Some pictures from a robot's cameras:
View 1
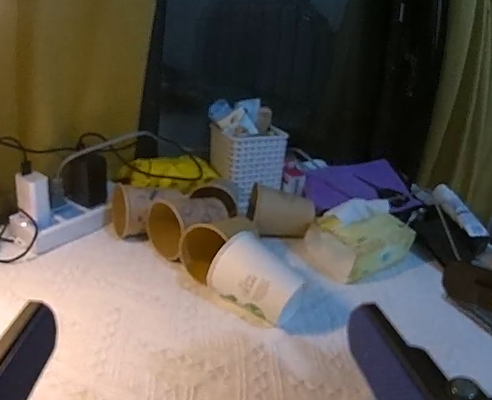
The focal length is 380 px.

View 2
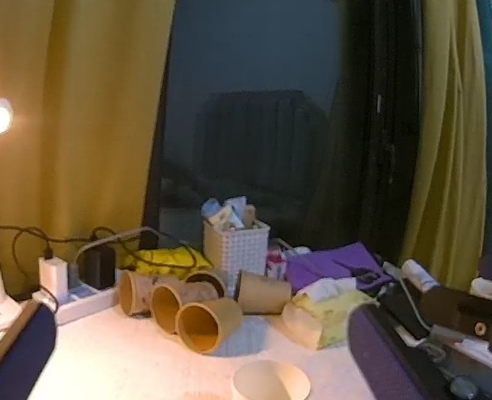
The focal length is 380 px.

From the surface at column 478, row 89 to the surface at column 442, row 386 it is 133.9 cm.
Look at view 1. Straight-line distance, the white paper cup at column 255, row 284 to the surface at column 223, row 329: 5.5 cm.
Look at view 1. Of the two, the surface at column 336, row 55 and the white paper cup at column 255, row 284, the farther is the surface at column 336, row 55.
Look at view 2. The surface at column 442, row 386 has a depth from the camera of 7.5 cm.
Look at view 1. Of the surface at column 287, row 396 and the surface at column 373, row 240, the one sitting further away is the surface at column 373, row 240.
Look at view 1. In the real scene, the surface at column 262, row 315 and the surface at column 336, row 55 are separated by 93.0 cm, point to point.
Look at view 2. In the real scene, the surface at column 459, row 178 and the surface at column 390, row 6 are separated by 62.8 cm, point to point.
